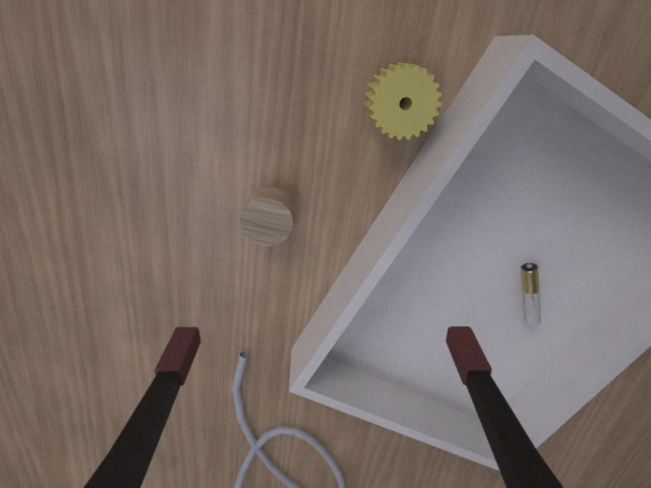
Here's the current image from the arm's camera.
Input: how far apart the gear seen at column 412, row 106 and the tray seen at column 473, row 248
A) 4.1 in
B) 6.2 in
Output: A
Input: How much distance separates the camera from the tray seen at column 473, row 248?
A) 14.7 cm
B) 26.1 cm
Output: B
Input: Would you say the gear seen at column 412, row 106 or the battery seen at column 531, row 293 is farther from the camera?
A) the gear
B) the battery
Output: B
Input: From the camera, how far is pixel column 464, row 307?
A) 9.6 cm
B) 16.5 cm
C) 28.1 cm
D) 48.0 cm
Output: C
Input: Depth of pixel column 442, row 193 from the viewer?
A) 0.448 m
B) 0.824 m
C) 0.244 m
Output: C
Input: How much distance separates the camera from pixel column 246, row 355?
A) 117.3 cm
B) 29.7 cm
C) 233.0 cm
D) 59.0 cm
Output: B
